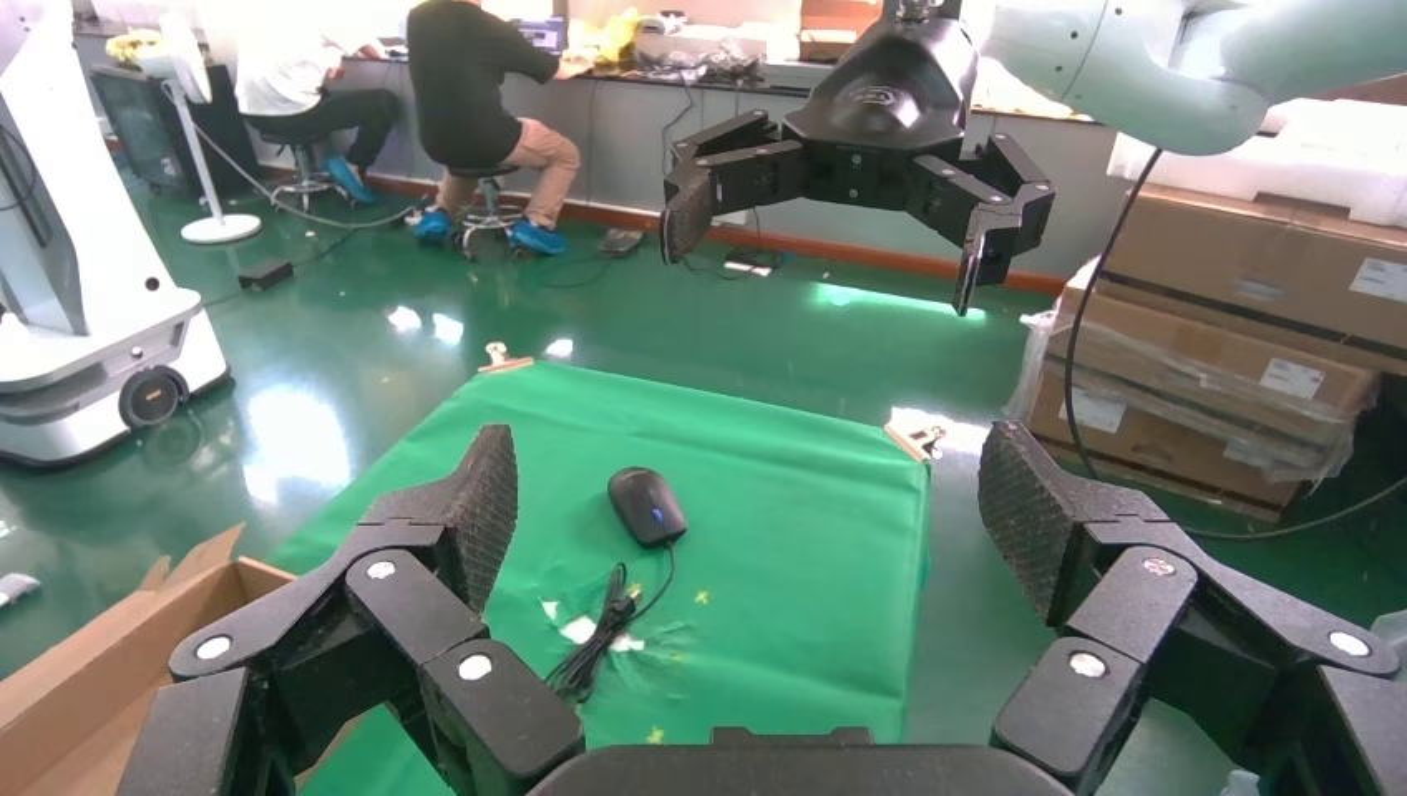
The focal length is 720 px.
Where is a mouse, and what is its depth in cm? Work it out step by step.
Position in the image: (642, 493)
Endpoints: (630, 468), (664, 545)
Span in the image = √((664 - 630)² + (545 - 468)²) = 84 px
Real span ≈ 8.7 cm
Distance = focal length · real span / span in the image = 720 · 8.7 / 84 = 74.6 cm
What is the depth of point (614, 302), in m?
3.12
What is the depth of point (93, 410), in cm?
220.1
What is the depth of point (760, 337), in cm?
286.5
